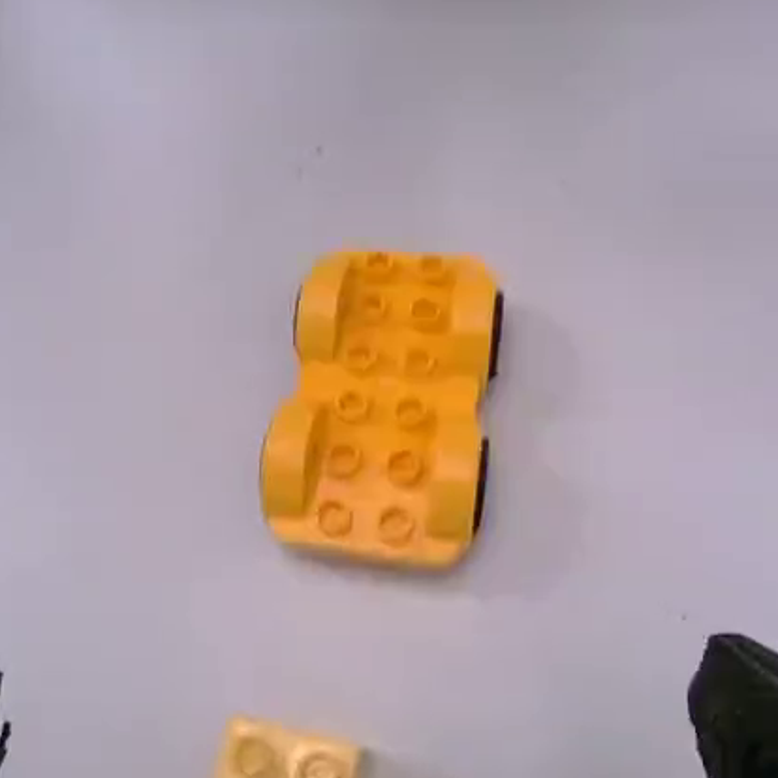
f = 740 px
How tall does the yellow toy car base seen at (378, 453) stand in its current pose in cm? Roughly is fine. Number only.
3
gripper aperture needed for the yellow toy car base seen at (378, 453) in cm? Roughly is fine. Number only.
5
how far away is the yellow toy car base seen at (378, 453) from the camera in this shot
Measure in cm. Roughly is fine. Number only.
20
